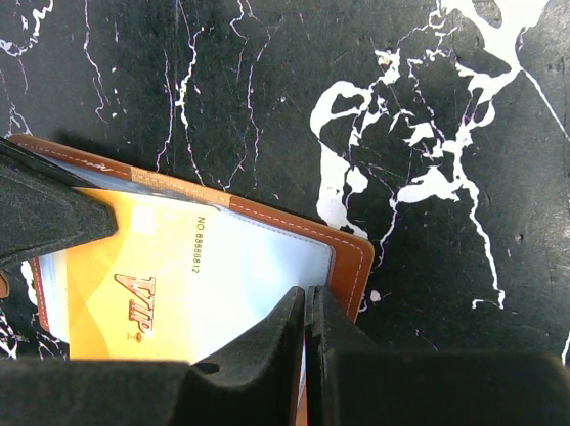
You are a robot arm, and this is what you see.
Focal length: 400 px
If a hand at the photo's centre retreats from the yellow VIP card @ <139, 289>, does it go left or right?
Right.
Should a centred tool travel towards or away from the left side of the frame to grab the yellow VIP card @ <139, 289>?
Towards.
